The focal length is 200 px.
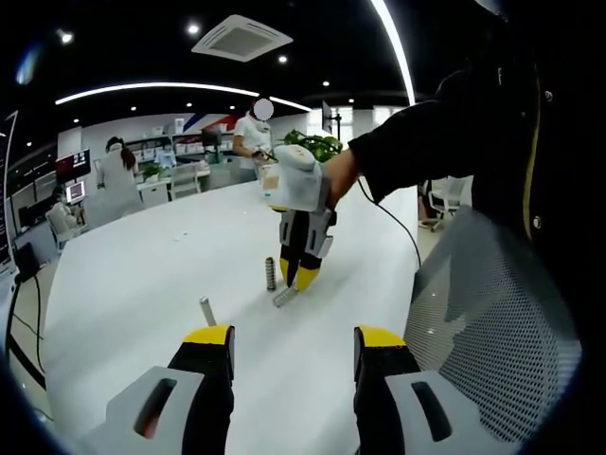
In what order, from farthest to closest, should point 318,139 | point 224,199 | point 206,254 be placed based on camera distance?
point 224,199 > point 318,139 > point 206,254

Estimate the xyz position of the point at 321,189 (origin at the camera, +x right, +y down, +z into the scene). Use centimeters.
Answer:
(2.8, -5.5, 23.5)

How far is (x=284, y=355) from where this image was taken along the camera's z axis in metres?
0.203

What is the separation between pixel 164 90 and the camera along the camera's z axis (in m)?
3.214

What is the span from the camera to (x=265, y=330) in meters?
0.239

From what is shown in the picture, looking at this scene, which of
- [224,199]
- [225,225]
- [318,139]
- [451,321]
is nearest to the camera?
[451,321]

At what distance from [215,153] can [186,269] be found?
4.395m

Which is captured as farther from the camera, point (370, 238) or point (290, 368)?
point (370, 238)

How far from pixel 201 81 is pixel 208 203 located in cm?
411.5

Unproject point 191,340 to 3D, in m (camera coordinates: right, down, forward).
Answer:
(-0.055, 0.054, 0.082)

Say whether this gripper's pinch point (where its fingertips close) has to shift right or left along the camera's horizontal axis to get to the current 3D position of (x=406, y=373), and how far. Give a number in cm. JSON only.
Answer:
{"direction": "right", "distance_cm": 4.0}

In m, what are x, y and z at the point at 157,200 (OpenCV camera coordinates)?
(-2.023, -0.497, 2.335)

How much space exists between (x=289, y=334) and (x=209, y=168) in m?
3.136

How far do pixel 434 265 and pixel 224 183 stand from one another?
9.982ft

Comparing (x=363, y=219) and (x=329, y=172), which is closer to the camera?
(x=329, y=172)

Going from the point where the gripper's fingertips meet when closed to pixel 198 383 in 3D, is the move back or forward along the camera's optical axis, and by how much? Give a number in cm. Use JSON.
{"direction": "back", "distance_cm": 6.4}

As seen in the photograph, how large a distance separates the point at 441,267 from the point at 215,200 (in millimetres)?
973

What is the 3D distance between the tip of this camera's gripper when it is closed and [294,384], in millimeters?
111

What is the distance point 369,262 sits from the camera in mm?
397

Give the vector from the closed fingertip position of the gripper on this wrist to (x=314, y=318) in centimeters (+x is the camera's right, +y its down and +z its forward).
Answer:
(1.9, 5.8, 14.5)

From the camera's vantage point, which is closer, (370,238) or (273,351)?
(273,351)

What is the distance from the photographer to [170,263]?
1.263 feet

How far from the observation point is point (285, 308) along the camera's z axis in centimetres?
27.9

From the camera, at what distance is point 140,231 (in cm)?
56.7

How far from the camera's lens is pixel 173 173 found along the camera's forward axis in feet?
8.157

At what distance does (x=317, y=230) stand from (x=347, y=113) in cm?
602.0

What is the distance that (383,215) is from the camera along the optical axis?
69.9 cm
